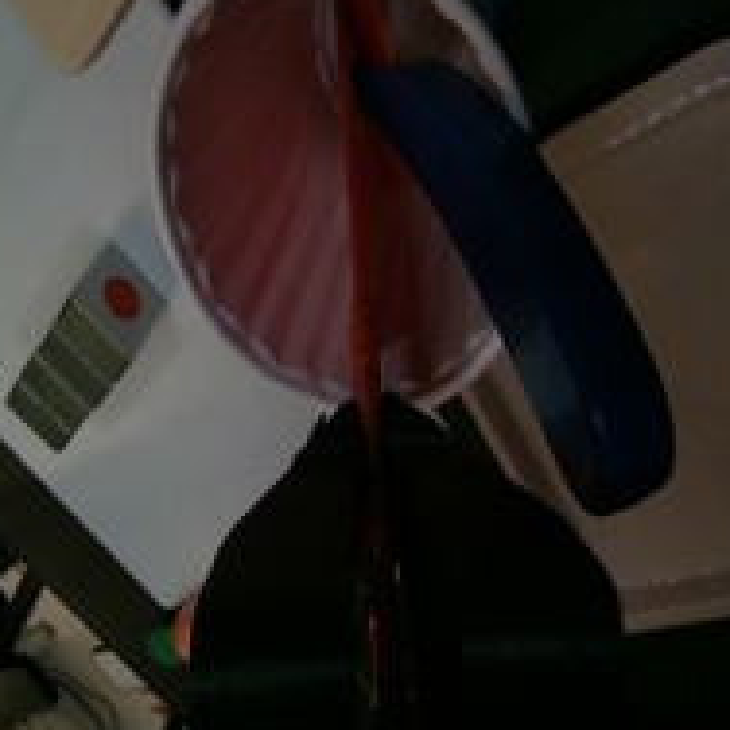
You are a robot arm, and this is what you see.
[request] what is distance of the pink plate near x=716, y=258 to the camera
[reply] Roughly 25.4 centimetres
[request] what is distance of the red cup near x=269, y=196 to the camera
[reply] Roughly 21.1 centimetres
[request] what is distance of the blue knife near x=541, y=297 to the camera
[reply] Roughly 11.7 centimetres
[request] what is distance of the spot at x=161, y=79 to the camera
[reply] Roughly 15.3 centimetres
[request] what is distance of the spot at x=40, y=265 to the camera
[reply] Roughly 33.6 centimetres
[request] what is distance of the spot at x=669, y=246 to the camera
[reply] Roughly 25.6 centimetres
